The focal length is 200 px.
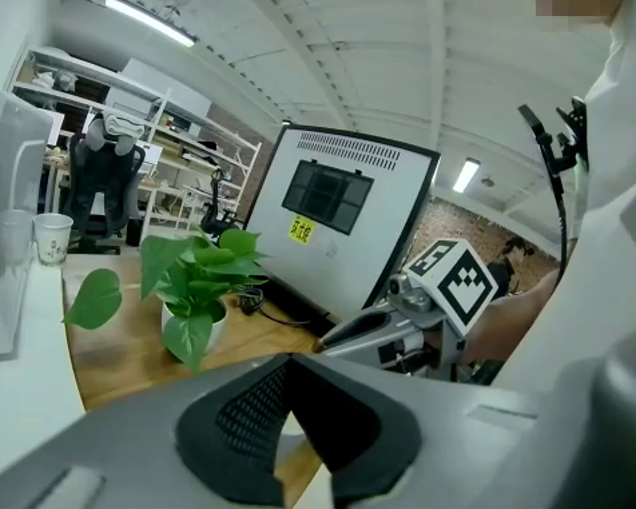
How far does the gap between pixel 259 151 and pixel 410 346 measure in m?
4.550

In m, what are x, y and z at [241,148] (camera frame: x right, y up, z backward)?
(-1.478, 2.153, -3.605)

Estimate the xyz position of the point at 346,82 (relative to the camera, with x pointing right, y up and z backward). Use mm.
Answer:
(481, 2369, -2346)

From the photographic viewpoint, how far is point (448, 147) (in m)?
2.832

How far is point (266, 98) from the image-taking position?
329.3 cm

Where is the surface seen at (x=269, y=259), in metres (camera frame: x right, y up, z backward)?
(-0.131, -0.014, -0.533)

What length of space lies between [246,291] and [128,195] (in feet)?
4.637

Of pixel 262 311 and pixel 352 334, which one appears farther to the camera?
pixel 262 311

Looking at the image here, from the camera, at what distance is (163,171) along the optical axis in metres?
2.820

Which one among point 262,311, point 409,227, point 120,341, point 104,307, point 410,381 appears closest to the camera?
point 410,381

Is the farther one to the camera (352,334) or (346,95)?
(346,95)

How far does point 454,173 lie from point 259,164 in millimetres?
3827

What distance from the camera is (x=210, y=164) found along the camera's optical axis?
108.95 inches

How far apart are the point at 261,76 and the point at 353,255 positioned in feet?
12.510

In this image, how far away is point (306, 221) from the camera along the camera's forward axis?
0.488 m

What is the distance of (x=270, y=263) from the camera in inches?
20.88

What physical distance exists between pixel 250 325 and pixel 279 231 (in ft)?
0.813

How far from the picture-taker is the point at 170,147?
220.5cm

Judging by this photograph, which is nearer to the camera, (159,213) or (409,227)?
(409,227)

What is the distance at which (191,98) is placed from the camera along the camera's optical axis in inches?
110.59

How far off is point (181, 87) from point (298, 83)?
2180 mm

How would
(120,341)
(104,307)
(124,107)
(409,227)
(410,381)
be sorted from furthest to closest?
(124,107) > (409,227) > (120,341) > (104,307) > (410,381)

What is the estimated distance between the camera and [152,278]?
117 millimetres
